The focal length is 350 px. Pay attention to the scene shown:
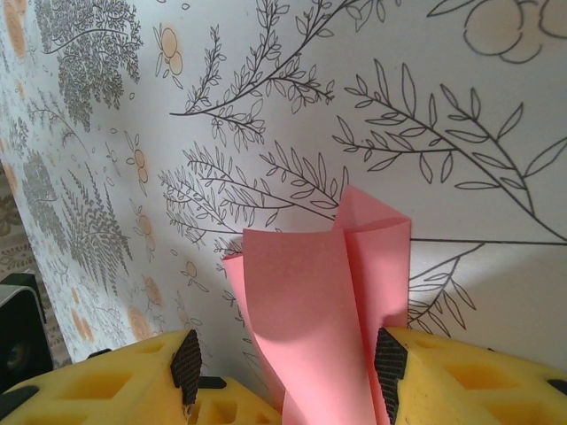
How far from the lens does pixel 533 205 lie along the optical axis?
0.061m

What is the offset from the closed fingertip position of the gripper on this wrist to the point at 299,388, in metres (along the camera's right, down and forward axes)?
(0.002, 0.013, 0.003)

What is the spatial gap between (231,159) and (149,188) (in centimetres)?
6.9

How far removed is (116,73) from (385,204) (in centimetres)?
14.1

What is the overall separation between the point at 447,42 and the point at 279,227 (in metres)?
0.067

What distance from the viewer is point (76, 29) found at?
6.92 inches

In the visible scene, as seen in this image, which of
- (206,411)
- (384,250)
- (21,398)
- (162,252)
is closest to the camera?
(21,398)

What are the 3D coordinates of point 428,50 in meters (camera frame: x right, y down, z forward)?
(0.028, -0.031, 0.066)

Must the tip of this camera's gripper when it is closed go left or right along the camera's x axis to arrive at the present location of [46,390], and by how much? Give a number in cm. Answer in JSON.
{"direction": "left", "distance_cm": 4.5}

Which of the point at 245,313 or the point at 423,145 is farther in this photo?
the point at 245,313

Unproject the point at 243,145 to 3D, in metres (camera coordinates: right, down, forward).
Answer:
(-0.014, -0.021, 0.111)

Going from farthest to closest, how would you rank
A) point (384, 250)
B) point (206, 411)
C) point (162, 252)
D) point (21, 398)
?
point (162, 252) > point (206, 411) > point (384, 250) > point (21, 398)

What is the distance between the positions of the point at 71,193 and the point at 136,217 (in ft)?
0.380

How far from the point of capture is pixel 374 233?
0.273ft

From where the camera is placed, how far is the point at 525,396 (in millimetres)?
58

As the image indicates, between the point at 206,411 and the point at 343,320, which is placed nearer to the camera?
the point at 343,320

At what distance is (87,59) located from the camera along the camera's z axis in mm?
176

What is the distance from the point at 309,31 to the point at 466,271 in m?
0.066

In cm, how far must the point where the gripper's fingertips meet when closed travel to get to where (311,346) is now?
0.8

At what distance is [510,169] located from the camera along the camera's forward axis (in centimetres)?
6.2

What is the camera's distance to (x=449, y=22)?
0.205 feet

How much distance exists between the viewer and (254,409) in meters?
0.127

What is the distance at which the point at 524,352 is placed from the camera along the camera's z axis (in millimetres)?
69

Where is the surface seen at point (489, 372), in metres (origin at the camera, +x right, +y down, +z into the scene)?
(0.041, 0.032, 0.069)

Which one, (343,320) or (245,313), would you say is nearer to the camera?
(343,320)

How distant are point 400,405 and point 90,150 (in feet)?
0.696

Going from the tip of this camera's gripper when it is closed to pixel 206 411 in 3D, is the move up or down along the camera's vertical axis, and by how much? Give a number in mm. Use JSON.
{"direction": "down", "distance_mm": 38}
